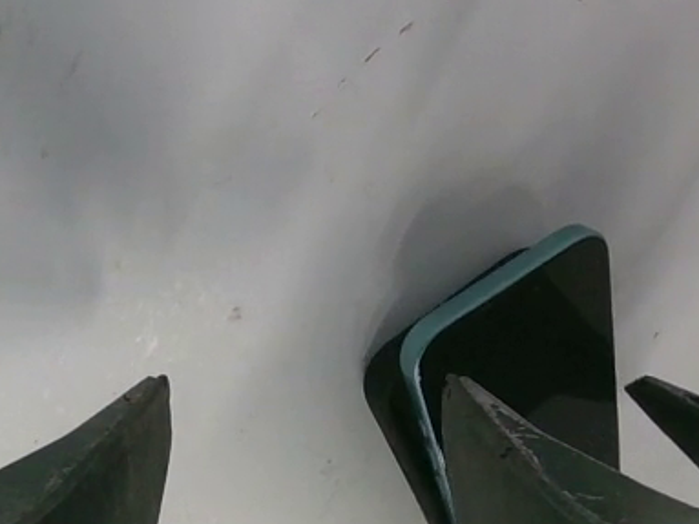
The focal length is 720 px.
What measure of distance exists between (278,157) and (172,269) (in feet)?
0.121

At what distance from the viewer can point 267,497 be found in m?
0.208

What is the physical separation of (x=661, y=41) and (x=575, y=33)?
3.6 centimetres

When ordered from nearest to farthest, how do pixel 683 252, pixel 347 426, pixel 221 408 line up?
pixel 221 408, pixel 347 426, pixel 683 252

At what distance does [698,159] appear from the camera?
0.254 metres

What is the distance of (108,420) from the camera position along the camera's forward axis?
0.113m

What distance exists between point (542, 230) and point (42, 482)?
0.176 meters

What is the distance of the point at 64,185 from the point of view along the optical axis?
148 millimetres

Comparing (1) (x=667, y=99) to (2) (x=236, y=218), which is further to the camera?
(1) (x=667, y=99)

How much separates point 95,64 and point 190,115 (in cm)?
2.3

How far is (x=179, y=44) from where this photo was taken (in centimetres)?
15.1

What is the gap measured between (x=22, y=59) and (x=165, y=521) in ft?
0.410

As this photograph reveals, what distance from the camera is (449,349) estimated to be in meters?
0.195

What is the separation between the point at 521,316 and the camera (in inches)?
7.98

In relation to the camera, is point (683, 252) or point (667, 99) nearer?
point (667, 99)

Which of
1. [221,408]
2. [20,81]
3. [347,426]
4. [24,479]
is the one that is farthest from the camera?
[347,426]

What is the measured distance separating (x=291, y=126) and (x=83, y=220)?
0.053 metres

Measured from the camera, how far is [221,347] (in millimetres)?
182

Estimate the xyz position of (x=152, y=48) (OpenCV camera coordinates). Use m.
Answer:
(-0.041, -0.044, 0.148)

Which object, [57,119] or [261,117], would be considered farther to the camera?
[261,117]

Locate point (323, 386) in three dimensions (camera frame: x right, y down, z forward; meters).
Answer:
(-0.008, 0.036, 0.204)

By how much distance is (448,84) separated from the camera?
190 mm

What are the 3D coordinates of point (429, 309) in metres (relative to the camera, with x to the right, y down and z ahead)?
(0.023, 0.014, 0.215)
